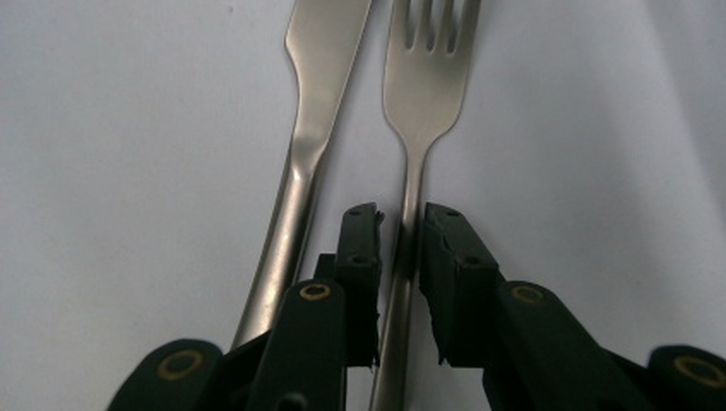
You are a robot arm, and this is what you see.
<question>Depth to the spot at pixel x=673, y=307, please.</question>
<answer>About 11 centimeters</answer>
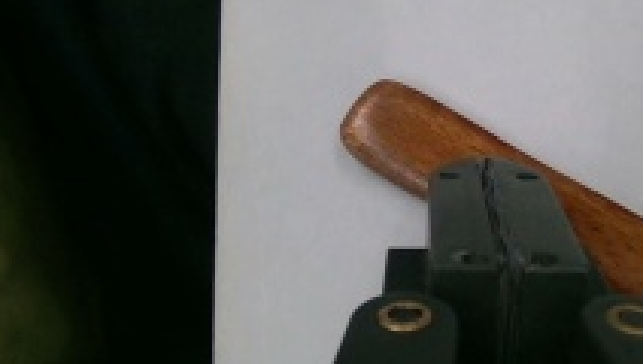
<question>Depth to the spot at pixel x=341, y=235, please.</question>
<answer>About 12 centimeters</answer>
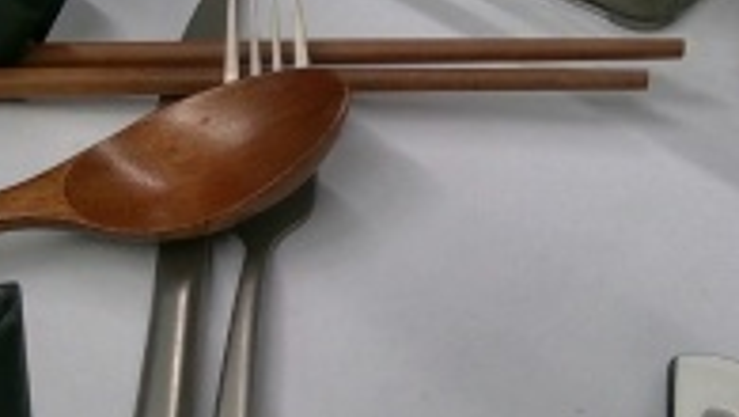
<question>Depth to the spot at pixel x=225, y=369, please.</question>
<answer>About 16 centimeters</answer>
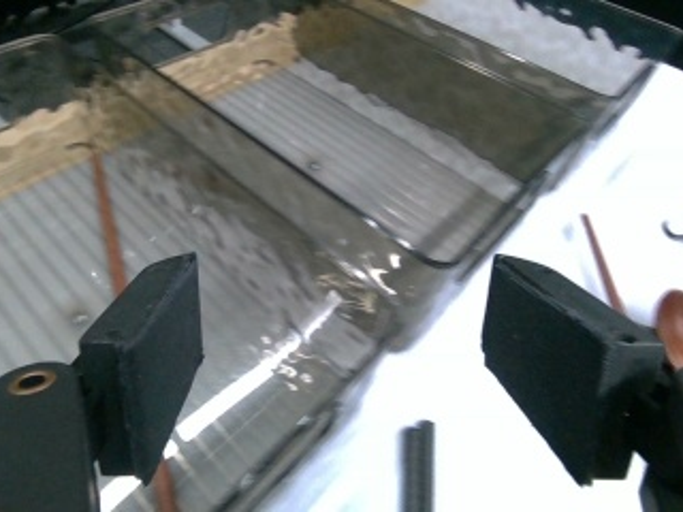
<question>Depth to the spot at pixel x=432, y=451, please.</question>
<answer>About 21 centimeters</answer>
